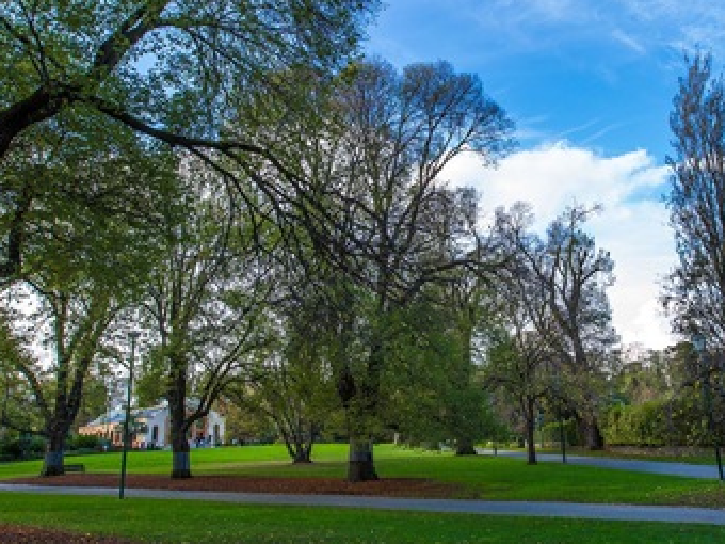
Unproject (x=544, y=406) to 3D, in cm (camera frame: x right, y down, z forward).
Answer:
(1006, 732, 3640)

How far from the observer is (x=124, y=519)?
14977 millimetres

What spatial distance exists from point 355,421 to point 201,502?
5.47 m

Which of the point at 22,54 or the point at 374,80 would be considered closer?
the point at 22,54

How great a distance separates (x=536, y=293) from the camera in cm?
2962

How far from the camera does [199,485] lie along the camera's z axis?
85.2ft

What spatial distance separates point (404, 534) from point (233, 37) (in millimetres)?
8700

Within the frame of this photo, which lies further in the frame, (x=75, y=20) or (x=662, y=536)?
(x=662, y=536)

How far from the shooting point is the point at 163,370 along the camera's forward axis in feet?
83.8

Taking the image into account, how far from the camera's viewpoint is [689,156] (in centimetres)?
1691

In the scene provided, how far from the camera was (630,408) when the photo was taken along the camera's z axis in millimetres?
40417

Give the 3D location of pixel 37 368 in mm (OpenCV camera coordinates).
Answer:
(-14206, 4214, 32179)

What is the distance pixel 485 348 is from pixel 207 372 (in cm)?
1117

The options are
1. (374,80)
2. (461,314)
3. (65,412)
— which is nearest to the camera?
(461,314)

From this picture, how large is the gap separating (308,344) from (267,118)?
12.9 feet

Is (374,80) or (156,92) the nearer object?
(156,92)

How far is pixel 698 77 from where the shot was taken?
17.3 m

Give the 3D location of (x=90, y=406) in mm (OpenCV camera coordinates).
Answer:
(-15283, 7640, 41236)

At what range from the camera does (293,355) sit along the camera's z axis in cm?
1529

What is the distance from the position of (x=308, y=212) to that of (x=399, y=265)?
5.57 ft

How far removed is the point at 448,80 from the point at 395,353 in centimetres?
1160

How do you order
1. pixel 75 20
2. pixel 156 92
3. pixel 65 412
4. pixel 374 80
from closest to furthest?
pixel 75 20 → pixel 156 92 → pixel 374 80 → pixel 65 412

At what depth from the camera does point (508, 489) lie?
2084cm
